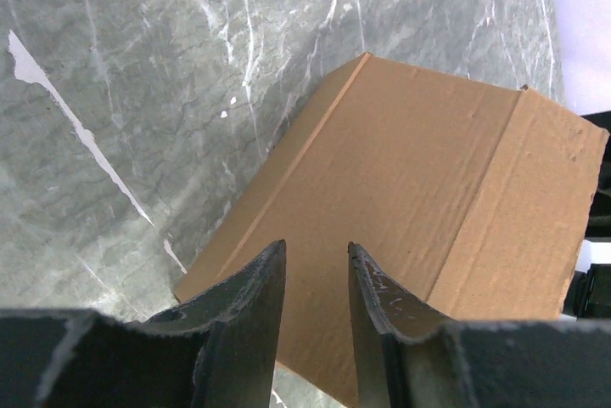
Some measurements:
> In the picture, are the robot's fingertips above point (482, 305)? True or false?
true
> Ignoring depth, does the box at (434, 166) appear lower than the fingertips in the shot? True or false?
false
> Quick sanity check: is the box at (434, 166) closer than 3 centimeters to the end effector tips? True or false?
false
